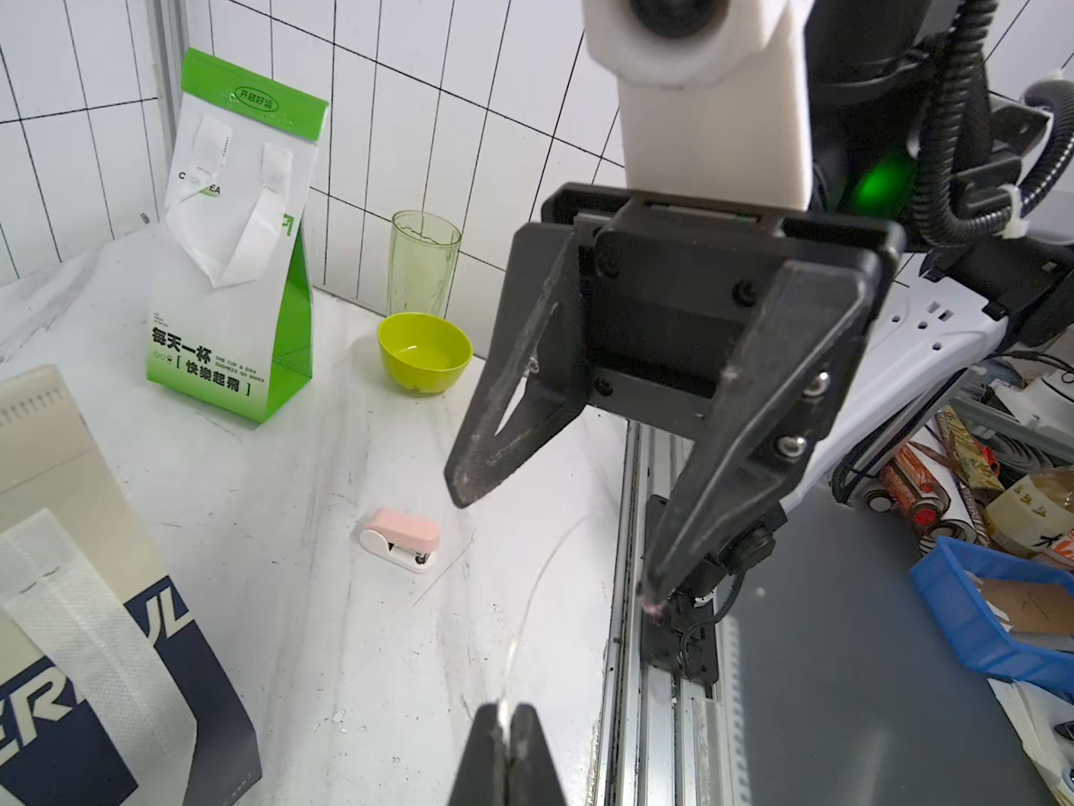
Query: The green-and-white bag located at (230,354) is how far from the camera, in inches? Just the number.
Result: 18.5
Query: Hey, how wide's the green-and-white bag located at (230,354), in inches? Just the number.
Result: 5.2
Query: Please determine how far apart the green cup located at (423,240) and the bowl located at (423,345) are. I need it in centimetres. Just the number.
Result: 11.9
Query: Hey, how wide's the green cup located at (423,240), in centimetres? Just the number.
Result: 8.0
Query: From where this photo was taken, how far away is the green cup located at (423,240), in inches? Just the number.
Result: 23.5
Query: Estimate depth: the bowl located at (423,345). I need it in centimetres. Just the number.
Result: 65.2
